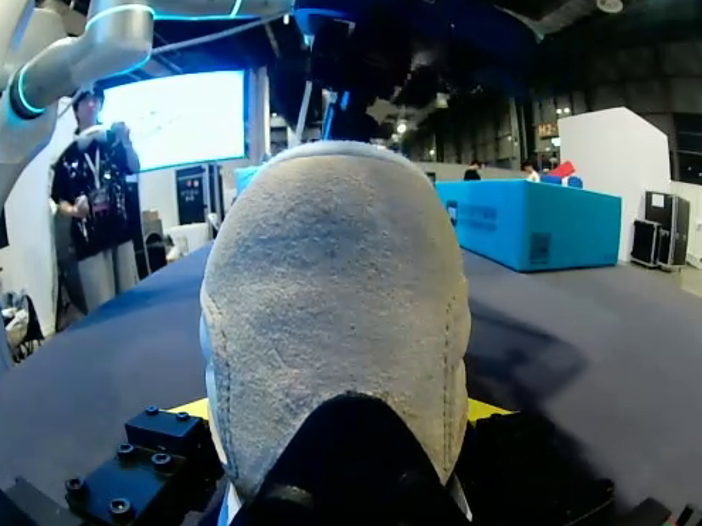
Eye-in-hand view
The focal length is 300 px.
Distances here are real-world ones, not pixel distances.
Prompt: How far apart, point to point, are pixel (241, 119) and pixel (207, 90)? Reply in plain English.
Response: The real-world distance between pixel (241, 119) and pixel (207, 90) is approximately 33.4 cm.

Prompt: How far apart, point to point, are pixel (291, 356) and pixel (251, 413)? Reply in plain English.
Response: The real-world distance between pixel (291, 356) and pixel (251, 413) is approximately 1.9 cm.

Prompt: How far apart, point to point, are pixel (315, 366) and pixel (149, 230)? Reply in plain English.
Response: The real-world distance between pixel (315, 366) and pixel (149, 230) is approximately 379.0 cm.

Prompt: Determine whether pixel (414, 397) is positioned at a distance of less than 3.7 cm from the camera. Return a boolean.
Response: false

